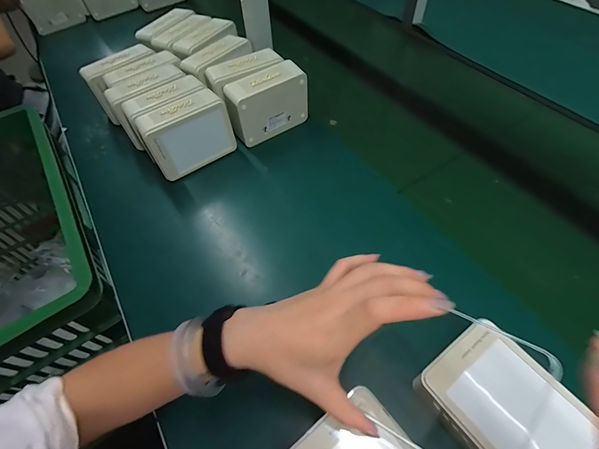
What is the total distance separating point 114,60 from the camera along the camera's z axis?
57.6 cm

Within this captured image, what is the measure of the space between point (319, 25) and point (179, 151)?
0.703 meters

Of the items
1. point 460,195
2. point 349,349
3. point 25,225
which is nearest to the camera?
point 349,349

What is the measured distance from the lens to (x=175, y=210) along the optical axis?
557 millimetres

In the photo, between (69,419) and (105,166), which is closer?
(69,419)

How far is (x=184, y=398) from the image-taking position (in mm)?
399

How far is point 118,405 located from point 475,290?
58.7cm

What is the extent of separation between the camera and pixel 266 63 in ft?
1.771

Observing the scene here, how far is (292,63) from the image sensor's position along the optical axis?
54.2 centimetres

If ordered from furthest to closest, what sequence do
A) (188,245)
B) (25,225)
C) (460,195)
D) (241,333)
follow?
1. (25,225)
2. (460,195)
3. (188,245)
4. (241,333)

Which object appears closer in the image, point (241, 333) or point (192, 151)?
point (241, 333)

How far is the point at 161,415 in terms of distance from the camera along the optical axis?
1.265 feet

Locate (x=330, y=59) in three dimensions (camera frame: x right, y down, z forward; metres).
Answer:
(0.067, -0.357, 0.687)

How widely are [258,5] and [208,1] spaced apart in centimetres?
60.6

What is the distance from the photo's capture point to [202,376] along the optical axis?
0.259 meters

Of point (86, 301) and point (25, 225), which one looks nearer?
point (86, 301)

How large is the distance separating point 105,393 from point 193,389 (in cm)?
9.0

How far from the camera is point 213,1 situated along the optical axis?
3.406ft

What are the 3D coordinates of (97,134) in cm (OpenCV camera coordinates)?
(-41.1, -18.3, 64.0)

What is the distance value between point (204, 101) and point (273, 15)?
0.752 feet

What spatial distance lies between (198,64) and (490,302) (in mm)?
686

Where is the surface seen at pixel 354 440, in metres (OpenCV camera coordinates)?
(0.063, 0.245, 0.354)

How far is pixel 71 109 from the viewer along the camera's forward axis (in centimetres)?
87.3
